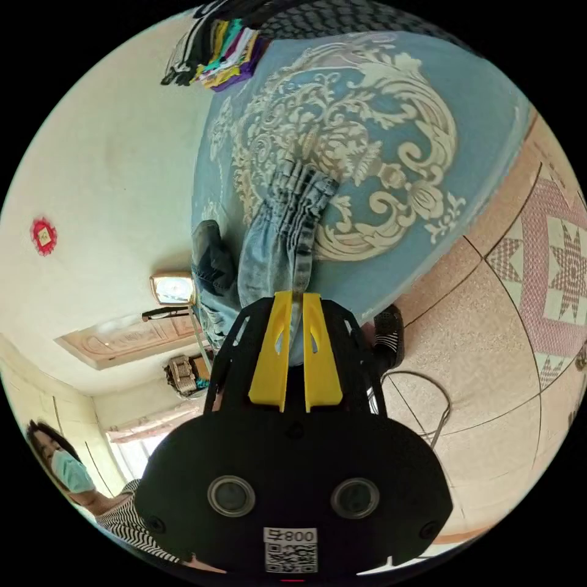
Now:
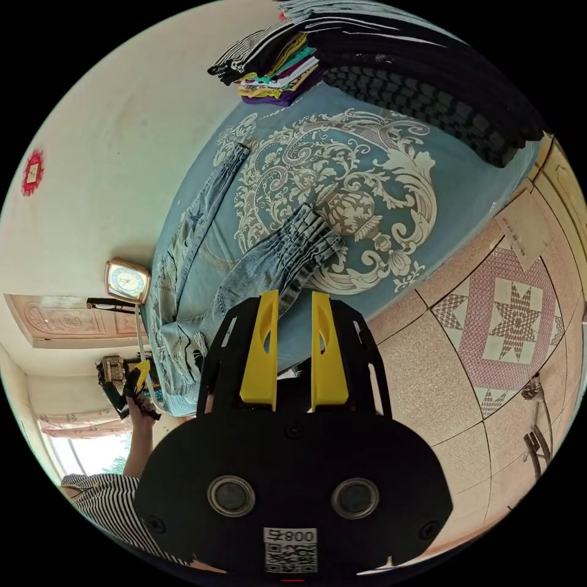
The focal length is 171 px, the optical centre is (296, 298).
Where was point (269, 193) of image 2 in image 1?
[259, 166]
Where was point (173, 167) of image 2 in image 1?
[179, 175]
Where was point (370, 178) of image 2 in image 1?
[352, 103]
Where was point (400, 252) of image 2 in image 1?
[421, 183]
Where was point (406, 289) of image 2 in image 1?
[449, 237]
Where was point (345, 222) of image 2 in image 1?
[339, 166]
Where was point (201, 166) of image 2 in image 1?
[203, 165]
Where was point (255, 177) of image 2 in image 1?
[244, 155]
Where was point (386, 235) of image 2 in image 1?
[393, 164]
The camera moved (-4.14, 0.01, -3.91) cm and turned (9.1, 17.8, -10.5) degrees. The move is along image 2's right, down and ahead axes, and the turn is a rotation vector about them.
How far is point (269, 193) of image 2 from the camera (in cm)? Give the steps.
In image 1: (259, 166)
Lens distortion: too large to triangulate
Estimated depth ~ 25.1 cm
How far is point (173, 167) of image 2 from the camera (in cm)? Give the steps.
In image 1: (179, 175)
Lens distortion: too large to triangulate
Estimated depth ~ 49.5 cm
